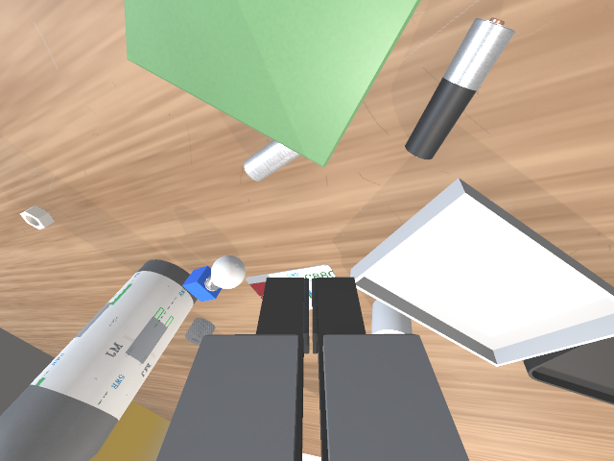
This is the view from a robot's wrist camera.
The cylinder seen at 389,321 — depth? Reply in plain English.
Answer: The estimated depth of the cylinder seen at 389,321 from the camera is 19.2 cm.
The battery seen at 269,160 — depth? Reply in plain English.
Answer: The estimated depth of the battery seen at 269,160 from the camera is 13.7 cm.
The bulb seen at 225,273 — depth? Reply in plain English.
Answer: The estimated depth of the bulb seen at 225,273 from the camera is 20.0 cm.
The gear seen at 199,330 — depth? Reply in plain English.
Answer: The estimated depth of the gear seen at 199,330 from the camera is 30.3 cm.
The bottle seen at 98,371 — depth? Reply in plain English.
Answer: The estimated depth of the bottle seen at 98,371 from the camera is 17.9 cm.
